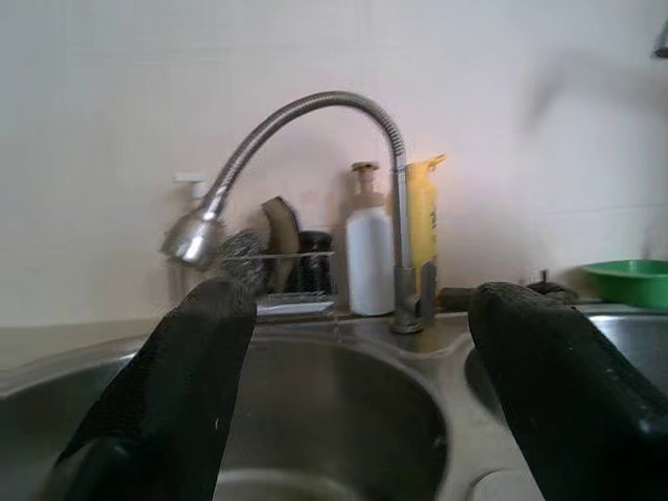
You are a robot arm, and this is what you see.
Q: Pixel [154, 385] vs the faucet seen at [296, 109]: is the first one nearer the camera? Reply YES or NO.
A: YES
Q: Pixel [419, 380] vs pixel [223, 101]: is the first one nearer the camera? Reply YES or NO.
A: YES
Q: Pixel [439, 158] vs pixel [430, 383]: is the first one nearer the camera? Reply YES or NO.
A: NO
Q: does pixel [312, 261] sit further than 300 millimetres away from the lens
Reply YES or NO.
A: YES
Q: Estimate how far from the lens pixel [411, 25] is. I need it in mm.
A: 548 millimetres
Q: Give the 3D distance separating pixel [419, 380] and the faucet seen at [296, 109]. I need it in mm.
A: 259 millimetres
